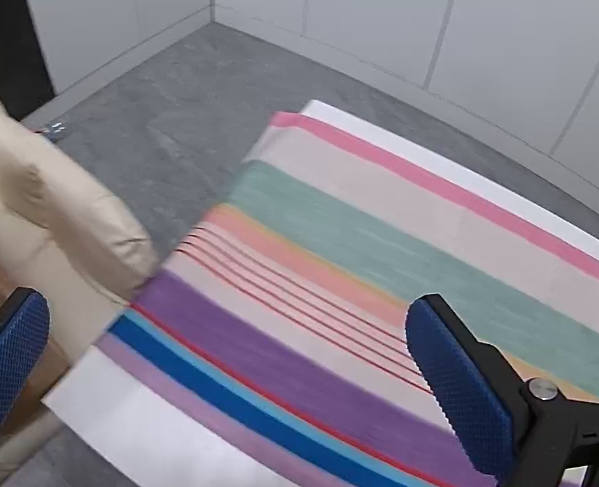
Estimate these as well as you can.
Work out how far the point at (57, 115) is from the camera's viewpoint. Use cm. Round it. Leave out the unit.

114

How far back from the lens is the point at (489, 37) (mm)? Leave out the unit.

1015

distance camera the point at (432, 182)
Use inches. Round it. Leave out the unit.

22

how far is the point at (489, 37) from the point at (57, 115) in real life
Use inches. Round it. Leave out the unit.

52

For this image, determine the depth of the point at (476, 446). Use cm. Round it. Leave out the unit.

8

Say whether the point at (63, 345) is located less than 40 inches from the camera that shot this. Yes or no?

yes

